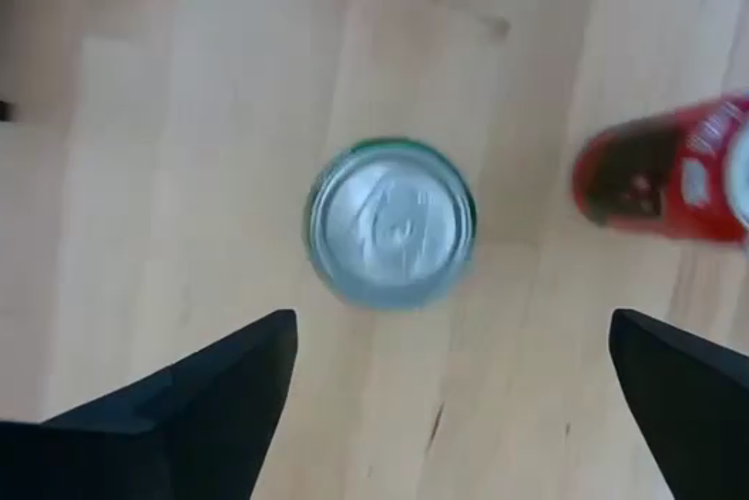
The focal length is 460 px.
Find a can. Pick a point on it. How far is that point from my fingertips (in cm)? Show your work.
Where the fingertips would meet: at (448, 329), depth ≈ 11.0 cm
Can: at (729, 171), depth ≈ 16.6 cm
Ahead = object depth - fingertip depth = 16.6 - 11.0 = 5.6 cm
Right of the fingertips ≈ 10.8 cm
Down from the fingertips ≈ -4.7 cm
Total distance = √(ahead² + right² + down²) = √(5.6² + 10.8² + (-4.7)²) = 13.0 cm
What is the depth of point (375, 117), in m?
0.271
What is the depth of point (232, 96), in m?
0.263
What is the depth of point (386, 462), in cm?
29.9
